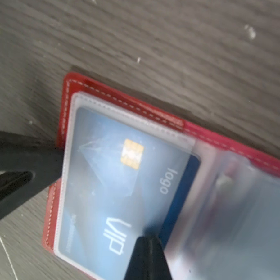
Prompt: How much distance separates the camera from pixel 46,59, in centimetres?
Response: Somewhere near 9.9 cm.

Prompt: Need the closer of pixel 22,103 and the sleeve located at 77,106 to the camera.
Response: The sleeve located at 77,106 is closer.

Prompt: depth of the blue card located at 116,177
(in centimetres)
Response: Approximately 9.6 cm.

